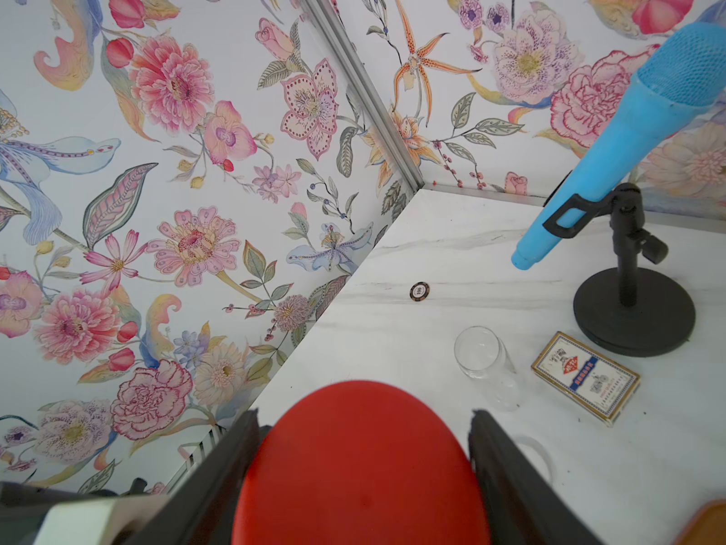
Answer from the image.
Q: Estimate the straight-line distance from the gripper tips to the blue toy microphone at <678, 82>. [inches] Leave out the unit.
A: 10.5
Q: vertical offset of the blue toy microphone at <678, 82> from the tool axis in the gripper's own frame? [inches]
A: up by 3.8
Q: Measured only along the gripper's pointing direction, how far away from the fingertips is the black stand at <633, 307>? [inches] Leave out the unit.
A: 9.6
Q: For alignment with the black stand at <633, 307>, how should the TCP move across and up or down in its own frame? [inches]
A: right by 12.7, down by 4.8
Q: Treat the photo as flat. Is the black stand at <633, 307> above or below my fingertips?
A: above
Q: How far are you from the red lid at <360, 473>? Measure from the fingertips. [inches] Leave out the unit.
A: 0.8
